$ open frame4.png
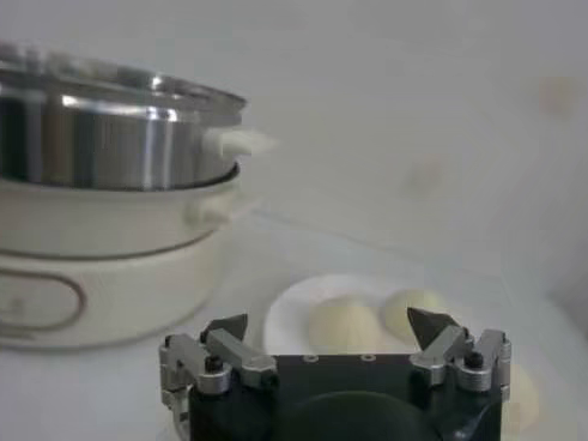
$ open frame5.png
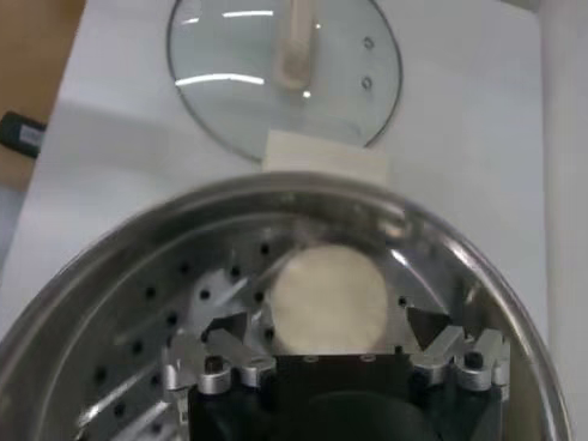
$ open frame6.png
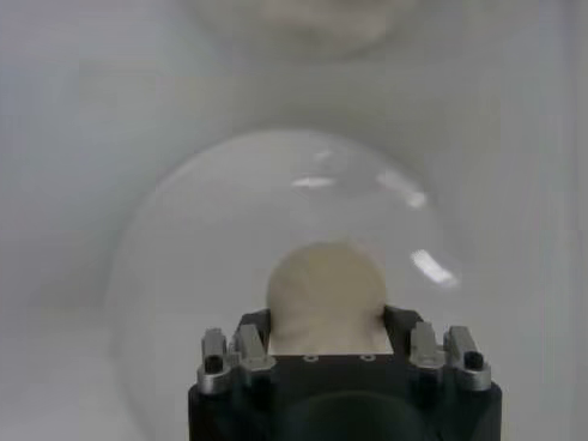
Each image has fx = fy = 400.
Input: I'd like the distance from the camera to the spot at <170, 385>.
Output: Roughly 32.7 cm from the viewpoint.
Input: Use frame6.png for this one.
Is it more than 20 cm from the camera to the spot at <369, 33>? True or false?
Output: true
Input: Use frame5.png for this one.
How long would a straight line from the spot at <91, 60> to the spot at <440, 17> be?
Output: It comes to 44.4 cm.
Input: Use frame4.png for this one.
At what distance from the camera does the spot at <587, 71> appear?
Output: Around 56.4 cm.
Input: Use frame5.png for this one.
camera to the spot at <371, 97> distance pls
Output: Around 48.2 cm.
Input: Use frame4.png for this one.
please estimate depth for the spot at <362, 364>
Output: 16.1 cm.
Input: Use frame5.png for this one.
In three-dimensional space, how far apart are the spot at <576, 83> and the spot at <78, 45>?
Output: Around 60.7 cm, point to point.
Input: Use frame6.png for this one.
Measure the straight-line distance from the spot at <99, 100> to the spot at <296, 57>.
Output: My estimate is 17.7 cm.
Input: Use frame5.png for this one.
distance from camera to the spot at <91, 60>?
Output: The depth is 44.5 cm.
